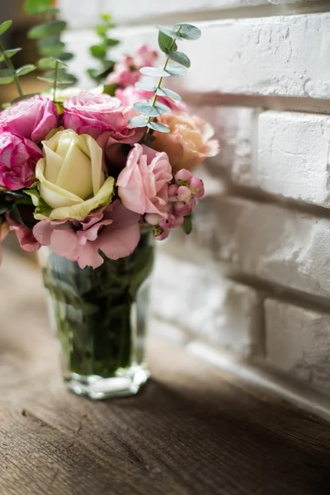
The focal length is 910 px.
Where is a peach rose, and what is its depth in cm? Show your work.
Location: (186, 140)
Endpoints: (155, 132), (217, 153)
Span in the image = sqrt((217 - 155)**2 + (153 - 132)**2) = 65 px
Physical span ~ 5.0 cm
Distance = focal length * physical span / span in the image = 910 * 5.0 / 65 = 70.0 cm
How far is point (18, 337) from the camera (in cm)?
86.3
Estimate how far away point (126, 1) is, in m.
0.844
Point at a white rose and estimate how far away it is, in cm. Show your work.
Location: (72, 176)
Endpoints: (68, 129), (74, 218)
Span in the image = sqrt((74 - 68)**2 + (218 - 129)**2) = 89 px
Physical span ~ 6.2 cm
Distance = focal length * physical span / span in the image = 910 * 6.2 / 89 = 63.4 cm
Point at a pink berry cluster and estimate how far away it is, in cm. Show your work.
Location: (177, 204)
Endpoints: (155, 238), (194, 177)
Span in the image = sqrt((194 - 155)**2 + (238 - 177)**2) = 72 px
Physical span ~ 5.2 cm
Distance = focal length * physical span / span in the image = 910 * 5.2 / 72 = 65.7 cm
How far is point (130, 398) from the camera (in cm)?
73.7
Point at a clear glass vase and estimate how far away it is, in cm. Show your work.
Location: (101, 319)
Endpoints: (104, 256), (104, 397)
Span in the image = 397 - 256 = 141 px
Physical span ~ 11.3 cm
Distance = focal length * physical span / span in the image = 910 * 11.3 / 141 = 72.9 cm
